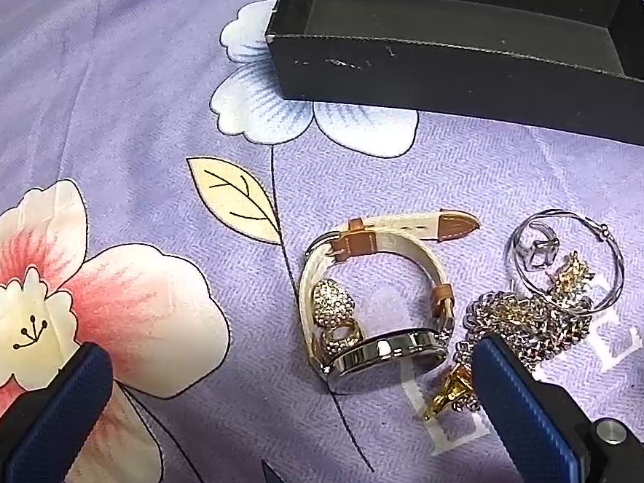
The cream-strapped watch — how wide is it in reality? approx. 54 mm
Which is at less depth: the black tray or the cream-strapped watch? the cream-strapped watch
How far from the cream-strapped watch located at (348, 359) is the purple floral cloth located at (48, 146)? approx. 194 mm
